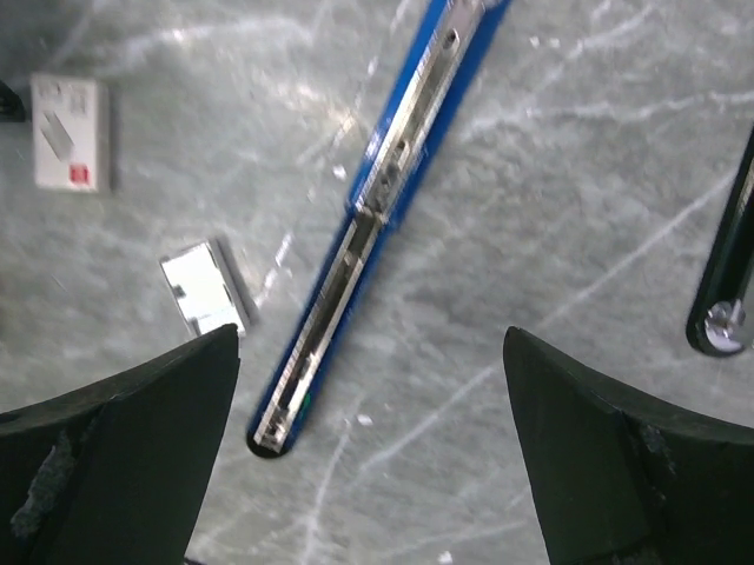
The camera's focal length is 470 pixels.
**What distance along the pointing axis separates the jaws from the small white staple box located at (68, 106)?**
About 12.8 centimetres along the axis.

**What left-right shift would put the TCP in line with the small white staple box located at (68, 106)?**
Roughly 15.2 centimetres left for the small white staple box located at (68, 106).

